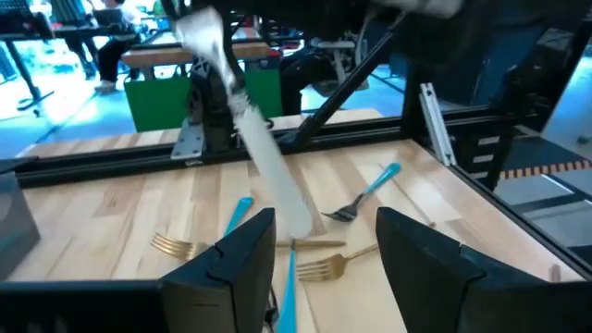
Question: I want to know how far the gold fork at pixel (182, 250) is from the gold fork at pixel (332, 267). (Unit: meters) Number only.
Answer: 0.170

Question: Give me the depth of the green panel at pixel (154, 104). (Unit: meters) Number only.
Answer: 1.580

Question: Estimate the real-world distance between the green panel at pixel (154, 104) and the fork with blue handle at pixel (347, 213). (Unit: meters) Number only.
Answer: 1.506

